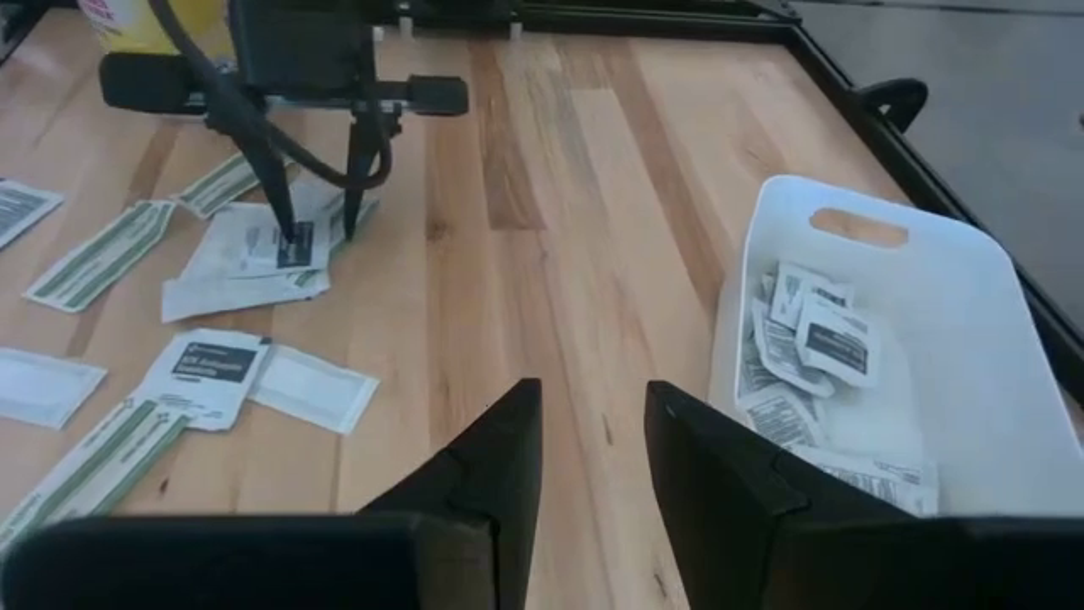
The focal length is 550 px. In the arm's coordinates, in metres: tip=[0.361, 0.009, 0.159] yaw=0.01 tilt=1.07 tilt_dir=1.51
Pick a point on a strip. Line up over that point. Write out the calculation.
Strip: at (99, 261)
Spot straight below the gripper: (526, 598)
Offset right in the image ≈ -0.254 m
Offset up in the image ≈ 0.167 m
Image right, in the arm's axes = (cos(yaw), sin(yaw)) = (cos(0.01), sin(0.01)) = (1.000, 0.010)
Image up, in the arm's axes = (-sin(yaw), cos(yaw)) = (-0.010, 1.000)
Move = offset right · image right + offset up · image up = -0.254 · (1.000, 0.010) + 0.167 · (-0.010, 1.000) = (-0.256, 0.164) m
Goal = tip + move = (0.361, 0.009) + (-0.256, 0.164) = (0.105, 0.173) m
Distance to move = √((-0.256)² + 0.164²) = 0.304 m
Lined up before the move (within 0.02 m)? 0.304 ≥ 0.02, so no
